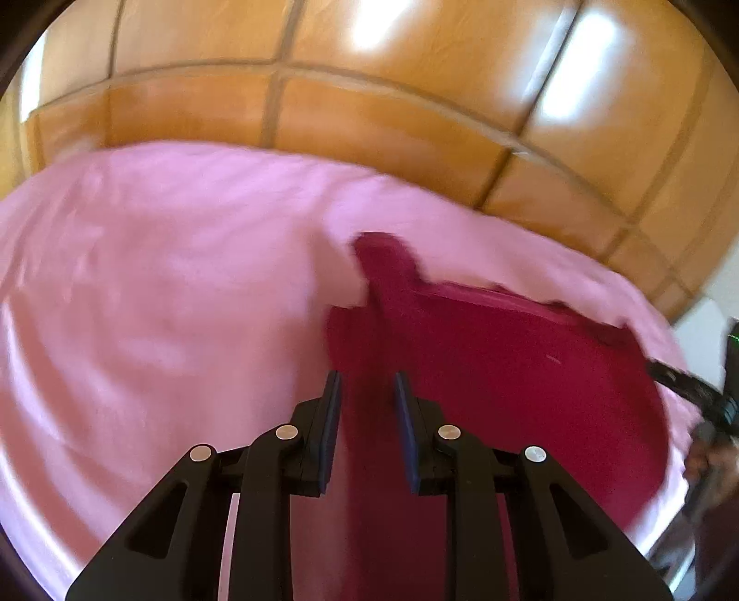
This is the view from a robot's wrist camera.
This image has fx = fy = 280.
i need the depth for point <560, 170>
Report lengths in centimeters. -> Depth: 38 cm.
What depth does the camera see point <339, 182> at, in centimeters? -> Looks like 32 cm.
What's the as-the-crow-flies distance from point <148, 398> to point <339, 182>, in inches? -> Straight line: 12 in.
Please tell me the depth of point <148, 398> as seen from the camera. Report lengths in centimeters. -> Somewhere near 12 cm.
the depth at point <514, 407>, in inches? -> Estimated at 7 in.
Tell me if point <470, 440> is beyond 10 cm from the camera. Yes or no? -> No.
